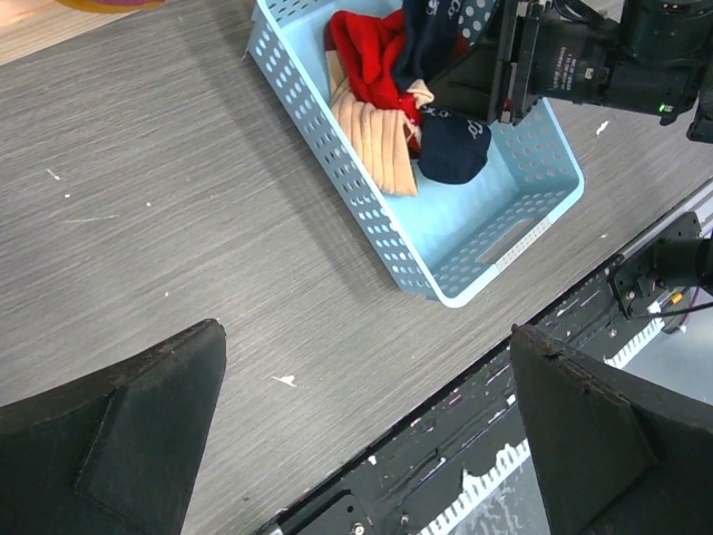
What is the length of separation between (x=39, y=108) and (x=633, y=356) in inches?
27.41

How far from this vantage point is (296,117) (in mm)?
423

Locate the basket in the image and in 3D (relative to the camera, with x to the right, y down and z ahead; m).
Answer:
(504, 240), at (0.145, -0.027, 0.468)

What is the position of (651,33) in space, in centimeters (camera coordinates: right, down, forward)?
(17.9, -14.2, 28.4)

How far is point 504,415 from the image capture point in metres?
0.531

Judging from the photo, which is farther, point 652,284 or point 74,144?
point 652,284

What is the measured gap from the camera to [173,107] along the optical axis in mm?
397

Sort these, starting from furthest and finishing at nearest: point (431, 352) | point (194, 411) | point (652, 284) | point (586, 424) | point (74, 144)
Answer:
point (652, 284)
point (431, 352)
point (74, 144)
point (194, 411)
point (586, 424)

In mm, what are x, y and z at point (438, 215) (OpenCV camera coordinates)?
(85, -53, 495)

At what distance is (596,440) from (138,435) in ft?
0.291

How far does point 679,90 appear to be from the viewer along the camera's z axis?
0.316m

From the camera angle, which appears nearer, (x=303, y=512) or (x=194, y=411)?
(x=194, y=411)

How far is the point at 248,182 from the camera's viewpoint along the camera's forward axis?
0.422 meters

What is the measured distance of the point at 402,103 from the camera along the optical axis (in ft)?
1.341

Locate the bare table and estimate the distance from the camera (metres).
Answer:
[364,332], 0.466 metres

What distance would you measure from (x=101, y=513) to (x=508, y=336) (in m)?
0.505

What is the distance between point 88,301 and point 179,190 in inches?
4.36

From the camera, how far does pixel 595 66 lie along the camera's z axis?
1.086 ft

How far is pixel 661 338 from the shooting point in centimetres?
64.5
